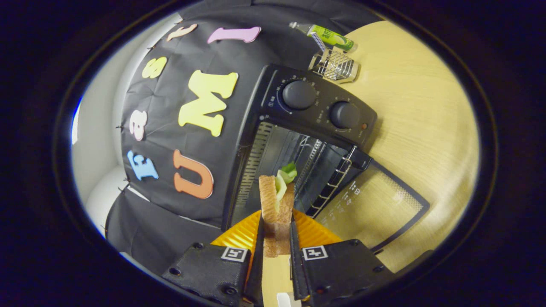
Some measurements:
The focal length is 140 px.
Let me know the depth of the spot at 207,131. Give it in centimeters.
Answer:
61.1 cm
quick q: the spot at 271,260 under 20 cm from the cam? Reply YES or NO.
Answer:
NO
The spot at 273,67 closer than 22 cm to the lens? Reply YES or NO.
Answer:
YES
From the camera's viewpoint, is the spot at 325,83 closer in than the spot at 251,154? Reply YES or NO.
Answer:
YES
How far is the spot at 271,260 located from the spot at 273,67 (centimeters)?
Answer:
60.7 cm
